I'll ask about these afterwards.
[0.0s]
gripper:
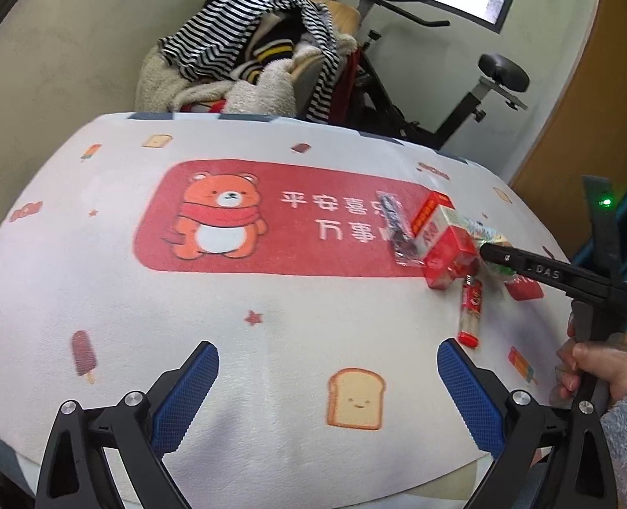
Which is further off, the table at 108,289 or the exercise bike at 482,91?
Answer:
exercise bike
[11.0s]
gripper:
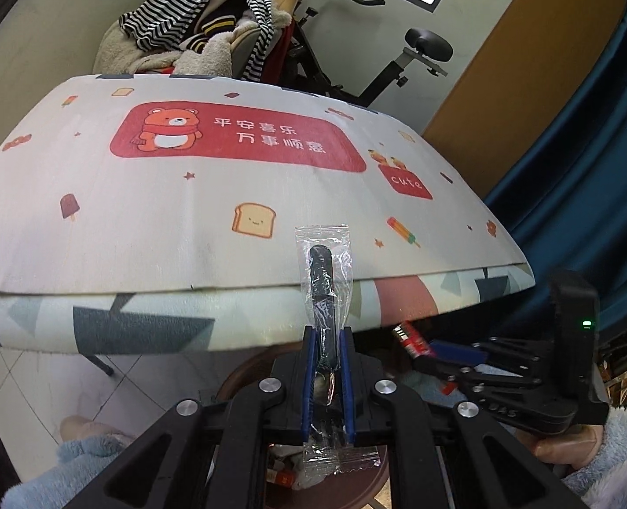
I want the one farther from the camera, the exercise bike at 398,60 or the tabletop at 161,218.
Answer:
exercise bike
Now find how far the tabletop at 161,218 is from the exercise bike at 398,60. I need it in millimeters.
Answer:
1100
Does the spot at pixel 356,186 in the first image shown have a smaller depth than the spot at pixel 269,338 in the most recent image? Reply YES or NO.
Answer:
NO
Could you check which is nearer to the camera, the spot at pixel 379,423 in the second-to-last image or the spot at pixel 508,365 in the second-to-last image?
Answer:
spot at pixel 379,423 in the second-to-last image
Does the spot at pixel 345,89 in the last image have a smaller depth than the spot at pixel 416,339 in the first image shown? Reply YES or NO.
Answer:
NO
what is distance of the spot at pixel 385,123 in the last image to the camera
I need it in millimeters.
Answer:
632
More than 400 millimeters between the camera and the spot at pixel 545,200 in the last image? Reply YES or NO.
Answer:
YES
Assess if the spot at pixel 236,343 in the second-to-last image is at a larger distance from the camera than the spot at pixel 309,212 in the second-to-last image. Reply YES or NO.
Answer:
NO
